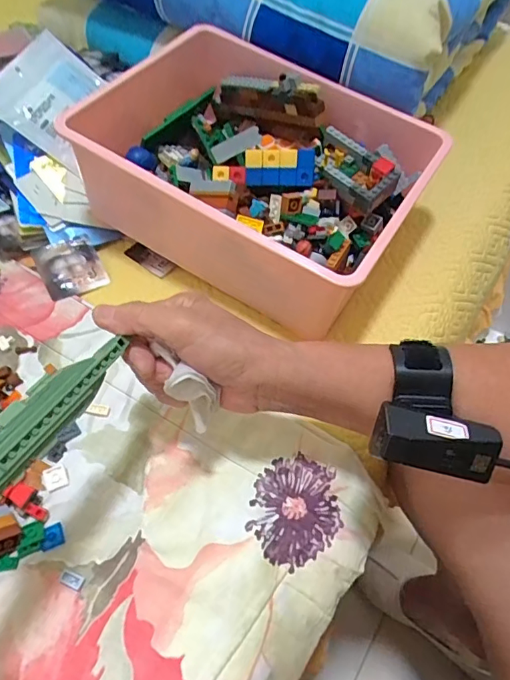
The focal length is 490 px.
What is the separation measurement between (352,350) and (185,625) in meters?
0.21

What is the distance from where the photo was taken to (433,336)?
49.0 centimetres

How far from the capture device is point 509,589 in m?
0.37

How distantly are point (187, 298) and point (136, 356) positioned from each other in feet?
0.17

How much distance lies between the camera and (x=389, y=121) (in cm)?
51.0

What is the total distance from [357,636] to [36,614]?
0.55 m

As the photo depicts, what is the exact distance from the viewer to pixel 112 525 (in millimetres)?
360

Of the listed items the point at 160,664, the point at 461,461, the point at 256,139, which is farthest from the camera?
the point at 256,139

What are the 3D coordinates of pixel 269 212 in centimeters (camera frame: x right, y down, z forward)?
(1.3, -11.7, 45.2)

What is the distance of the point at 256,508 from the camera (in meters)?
0.37

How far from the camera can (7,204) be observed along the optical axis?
53.6 centimetres

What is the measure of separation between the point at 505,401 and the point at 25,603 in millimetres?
338

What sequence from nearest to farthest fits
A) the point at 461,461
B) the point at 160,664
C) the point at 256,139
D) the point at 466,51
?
the point at 461,461, the point at 160,664, the point at 256,139, the point at 466,51

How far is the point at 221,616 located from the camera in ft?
1.08

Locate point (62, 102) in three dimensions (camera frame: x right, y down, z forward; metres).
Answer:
(-0.208, -0.257, 0.534)

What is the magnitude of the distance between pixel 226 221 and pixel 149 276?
0.14 m

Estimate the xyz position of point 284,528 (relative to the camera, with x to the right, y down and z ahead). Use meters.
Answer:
(0.021, 0.139, 0.362)

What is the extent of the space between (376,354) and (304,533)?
0.15 m

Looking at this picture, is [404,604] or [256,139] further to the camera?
[404,604]

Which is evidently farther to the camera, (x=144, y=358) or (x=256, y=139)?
(x=256, y=139)

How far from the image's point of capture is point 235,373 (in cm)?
30.7

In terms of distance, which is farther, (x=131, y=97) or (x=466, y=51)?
(x=466, y=51)

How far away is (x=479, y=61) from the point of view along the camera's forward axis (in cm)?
69.8
